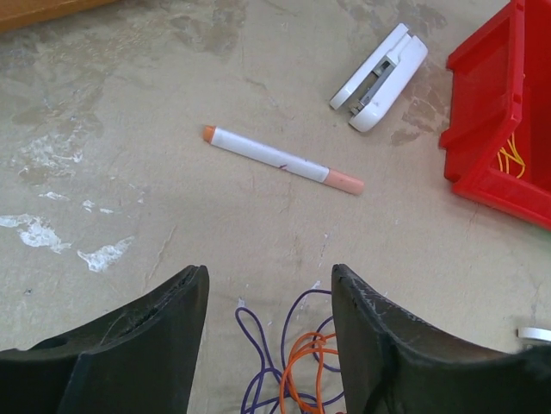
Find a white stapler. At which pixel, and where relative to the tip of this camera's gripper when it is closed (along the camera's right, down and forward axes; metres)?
(378,78), offset (0.085, -0.130, 0.147)

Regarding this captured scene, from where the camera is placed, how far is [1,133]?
221mm

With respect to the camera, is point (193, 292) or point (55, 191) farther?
point (55, 191)

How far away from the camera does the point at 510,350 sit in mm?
293

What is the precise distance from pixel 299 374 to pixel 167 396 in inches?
6.19

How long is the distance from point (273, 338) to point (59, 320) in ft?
0.407

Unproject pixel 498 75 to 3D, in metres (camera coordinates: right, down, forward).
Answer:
(0.177, -0.104, 0.286)

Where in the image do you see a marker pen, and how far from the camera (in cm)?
[283,160], 26.3 cm

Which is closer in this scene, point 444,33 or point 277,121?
point 277,121

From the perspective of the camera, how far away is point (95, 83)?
9.71 inches

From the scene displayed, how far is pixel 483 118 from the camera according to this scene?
10.86 inches

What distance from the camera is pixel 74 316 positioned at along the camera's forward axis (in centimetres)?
20.8

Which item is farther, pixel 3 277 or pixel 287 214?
pixel 287 214

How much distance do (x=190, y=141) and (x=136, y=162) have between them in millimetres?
38

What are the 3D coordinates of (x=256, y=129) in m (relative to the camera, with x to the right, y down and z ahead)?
(-0.013, -0.057, 0.274)

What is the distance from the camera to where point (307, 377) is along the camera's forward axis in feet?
0.782

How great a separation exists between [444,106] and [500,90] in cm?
6.7

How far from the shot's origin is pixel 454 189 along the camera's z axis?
288 millimetres

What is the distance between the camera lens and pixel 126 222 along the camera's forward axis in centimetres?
23.0
